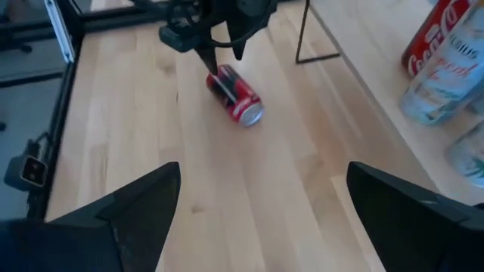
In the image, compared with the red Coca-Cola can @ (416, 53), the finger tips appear lower.
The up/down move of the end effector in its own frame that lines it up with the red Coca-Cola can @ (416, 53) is 4.6cm up.
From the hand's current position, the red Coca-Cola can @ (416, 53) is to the right.
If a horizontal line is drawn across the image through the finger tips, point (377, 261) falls below it.
